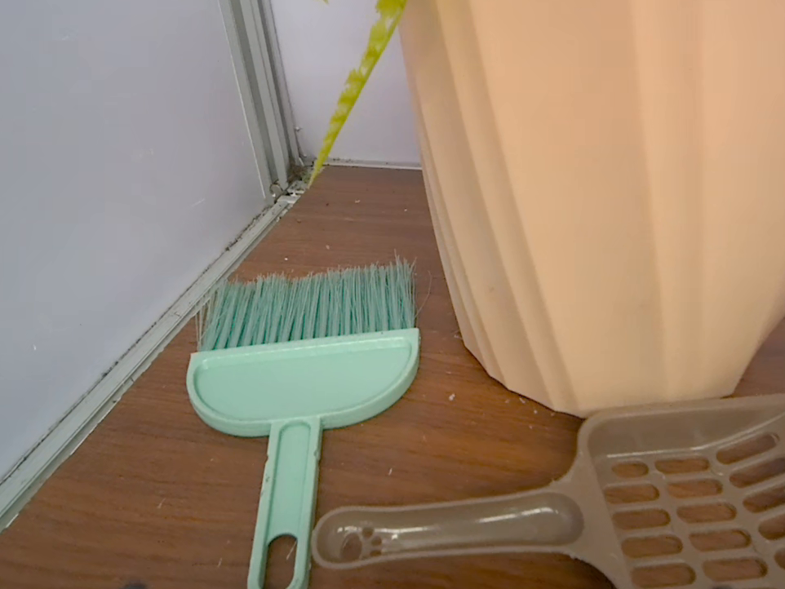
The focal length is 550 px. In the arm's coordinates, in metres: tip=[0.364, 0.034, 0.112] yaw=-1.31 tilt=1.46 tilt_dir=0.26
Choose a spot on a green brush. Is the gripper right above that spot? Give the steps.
Green brush: at (306, 360)
Where the gripper would land: below the picture
Error right in the picture ≈ -0.064 m
Error up in the picture ≈ 0.167 m
Picture right, in the arm's axes = (cos(yaw), sin(yaw)) = (cos(-1.31), sin(-1.31)) = (0.258, -0.966)
Picture up, in the arm's axes = (-sin(yaw), cos(yaw)) = (0.966, 0.258)
Move = error right × picture right + error up × picture up = -0.064 × (0.258, -0.966) + 0.167 × (0.966, 0.258) = (0.145, 0.105) m
Goal = tip + move = (0.364, 0.034) + (0.145, 0.105) = (0.509, 0.139) m
Distance to move = √(0.145² + 0.105²) = 0.179 m
Lined up (within 0.02 m)? 0.179 ≥ 0.02, so no
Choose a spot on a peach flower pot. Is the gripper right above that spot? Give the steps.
Peach flower pot: at (665, 68)
Where the gripper would land: below the picture
Error right in the picture ≈ 0.072 m
Error up in the picture ≈ 0.102 m
Picture right, in the arm's axes = (cos(yaw), sin(yaw)) = (cos(-1.31), sin(-1.31)) = (0.258, -0.966)
Picture up, in the arm's axes = (-sin(yaw), cos(yaw)) = (0.966, 0.258)
Move = error right × picture right + error up × picture up = 0.072 × (0.258, -0.966) + 0.102 × (0.966, 0.258) = (0.117, -0.043) m
Goal = tip + move = (0.364, 0.034) + (0.117, -0.043) = (0.481, -0.009) m
Distance to move = √(0.117² + (-0.043)²) = 0.125 m
Lined up (within 0.02 m)? 0.125 ≥ 0.02, so no
